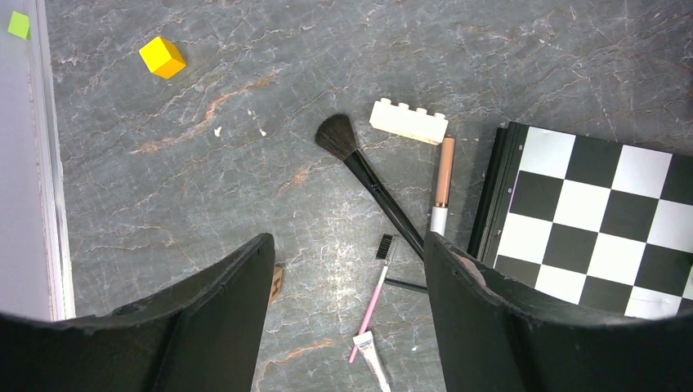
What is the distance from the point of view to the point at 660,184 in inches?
10.63

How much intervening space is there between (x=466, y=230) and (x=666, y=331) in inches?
11.77

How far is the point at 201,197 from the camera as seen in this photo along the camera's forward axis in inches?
14.21

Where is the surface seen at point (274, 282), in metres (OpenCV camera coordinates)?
(-0.074, 0.081, 0.337)

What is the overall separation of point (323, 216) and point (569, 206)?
0.212 m

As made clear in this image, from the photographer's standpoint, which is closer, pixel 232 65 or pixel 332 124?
pixel 332 124

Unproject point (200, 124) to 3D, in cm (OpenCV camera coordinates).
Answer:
(-15.3, -7.3, 35.6)

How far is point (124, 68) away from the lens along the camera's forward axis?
36.3 cm

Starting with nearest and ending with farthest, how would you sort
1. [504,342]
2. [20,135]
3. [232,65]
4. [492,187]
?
[504,342]
[492,187]
[232,65]
[20,135]

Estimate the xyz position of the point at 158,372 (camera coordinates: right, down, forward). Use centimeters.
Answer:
(-3.3, 3.0, 6.0)

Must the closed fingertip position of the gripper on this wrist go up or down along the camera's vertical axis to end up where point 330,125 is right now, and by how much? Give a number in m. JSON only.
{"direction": "up", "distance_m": 0.084}

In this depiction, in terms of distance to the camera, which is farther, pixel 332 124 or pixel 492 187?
pixel 332 124

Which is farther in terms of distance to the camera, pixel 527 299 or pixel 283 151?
pixel 283 151

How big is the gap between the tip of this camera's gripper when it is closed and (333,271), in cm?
20.6

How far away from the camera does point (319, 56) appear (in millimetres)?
336

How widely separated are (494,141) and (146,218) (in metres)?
0.357

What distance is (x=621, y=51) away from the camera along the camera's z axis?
301mm

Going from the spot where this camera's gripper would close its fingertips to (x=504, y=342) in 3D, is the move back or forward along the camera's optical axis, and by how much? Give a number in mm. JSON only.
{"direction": "back", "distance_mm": 79}

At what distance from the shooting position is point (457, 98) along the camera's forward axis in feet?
1.055

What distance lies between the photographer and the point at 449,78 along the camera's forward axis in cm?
32.1

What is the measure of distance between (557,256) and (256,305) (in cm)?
25.8

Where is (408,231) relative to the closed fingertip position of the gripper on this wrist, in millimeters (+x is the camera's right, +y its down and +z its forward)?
(54, 13, 176)

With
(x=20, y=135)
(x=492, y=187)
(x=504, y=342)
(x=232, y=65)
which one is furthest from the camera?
(x=20, y=135)

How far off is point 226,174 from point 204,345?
29.7 centimetres

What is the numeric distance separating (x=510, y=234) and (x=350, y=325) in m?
0.173

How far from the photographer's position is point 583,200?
0.912 ft

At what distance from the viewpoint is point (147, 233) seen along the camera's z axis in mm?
372
